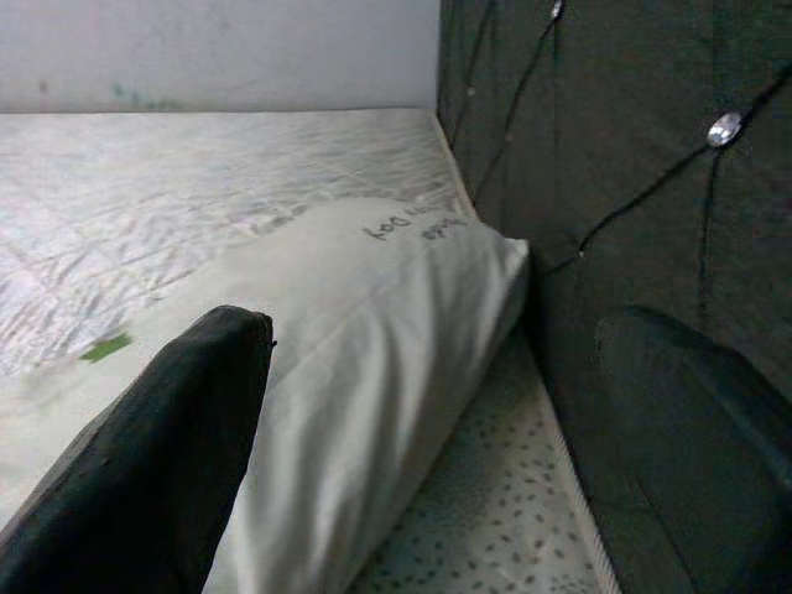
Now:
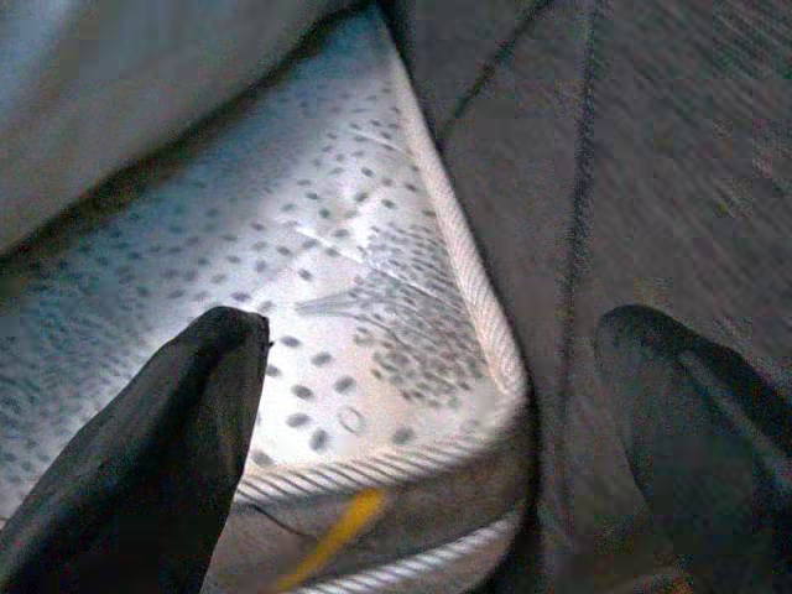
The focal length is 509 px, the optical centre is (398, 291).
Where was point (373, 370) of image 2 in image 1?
out of view
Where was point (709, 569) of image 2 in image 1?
on the gripper
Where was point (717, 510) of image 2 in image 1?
on the gripper
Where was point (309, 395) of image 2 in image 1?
out of view
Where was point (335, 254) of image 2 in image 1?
out of view
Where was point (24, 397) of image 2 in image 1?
out of view
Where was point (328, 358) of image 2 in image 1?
out of view
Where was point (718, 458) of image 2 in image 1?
on the gripper
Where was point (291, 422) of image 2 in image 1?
out of view
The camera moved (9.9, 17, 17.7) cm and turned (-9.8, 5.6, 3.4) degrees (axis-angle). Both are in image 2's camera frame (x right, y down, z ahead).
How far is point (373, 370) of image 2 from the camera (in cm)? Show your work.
Match in image 1: out of view, so can't triangulate
Estimated depth ≈ 19.6 cm
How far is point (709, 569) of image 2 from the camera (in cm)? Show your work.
Match in image 1: it moves with the camera, so can't triangulate
Estimated depth ≈ 7.0 cm
